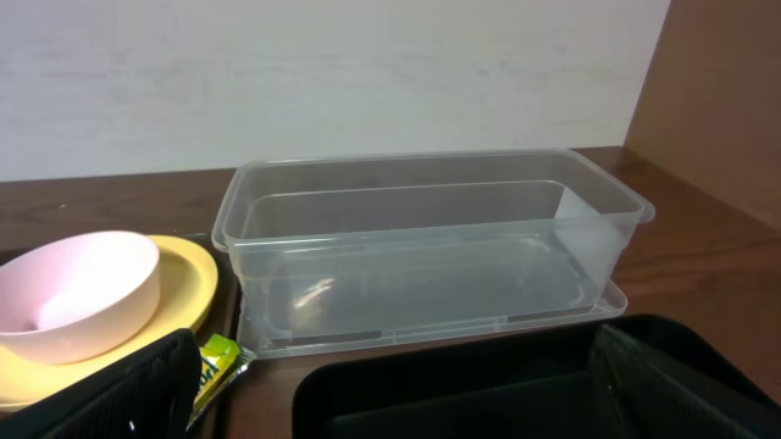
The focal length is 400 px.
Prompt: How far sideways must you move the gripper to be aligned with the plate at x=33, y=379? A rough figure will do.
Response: left 24 cm

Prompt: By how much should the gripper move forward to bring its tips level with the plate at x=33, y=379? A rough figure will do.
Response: approx. 12 cm

